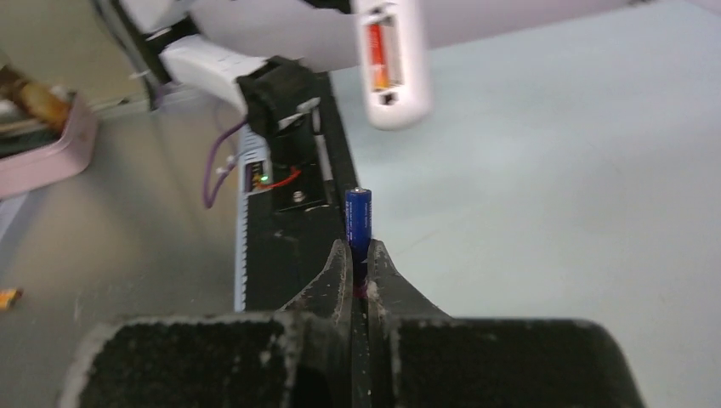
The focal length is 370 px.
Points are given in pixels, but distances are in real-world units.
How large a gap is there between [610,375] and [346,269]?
8.2 cm

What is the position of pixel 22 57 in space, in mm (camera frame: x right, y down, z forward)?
(-647, -281, 689)

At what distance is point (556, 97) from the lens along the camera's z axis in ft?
1.773

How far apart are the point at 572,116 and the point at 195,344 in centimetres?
58.1

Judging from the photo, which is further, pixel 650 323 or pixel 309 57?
pixel 309 57

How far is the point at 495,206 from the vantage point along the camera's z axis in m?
0.424

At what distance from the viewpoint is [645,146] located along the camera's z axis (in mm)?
452

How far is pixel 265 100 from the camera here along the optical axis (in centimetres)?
39.8

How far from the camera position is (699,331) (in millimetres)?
307

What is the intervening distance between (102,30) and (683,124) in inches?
37.68

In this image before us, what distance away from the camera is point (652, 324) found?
1.036 feet

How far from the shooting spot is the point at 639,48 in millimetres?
594

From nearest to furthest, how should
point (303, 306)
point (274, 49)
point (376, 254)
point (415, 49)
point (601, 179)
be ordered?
point (303, 306) < point (376, 254) < point (415, 49) < point (601, 179) < point (274, 49)

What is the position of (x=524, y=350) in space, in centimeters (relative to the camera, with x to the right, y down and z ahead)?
(1.4, 1.3, 3.2)

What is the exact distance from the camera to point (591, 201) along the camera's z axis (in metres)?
0.408

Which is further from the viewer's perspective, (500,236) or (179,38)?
(179,38)

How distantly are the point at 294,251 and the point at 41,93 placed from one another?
1.714 feet

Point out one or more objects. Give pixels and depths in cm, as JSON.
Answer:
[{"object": "dark blue battery", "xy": [358, 214], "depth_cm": 13.1}, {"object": "red-orange battery", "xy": [376, 56], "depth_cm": 23.2}]
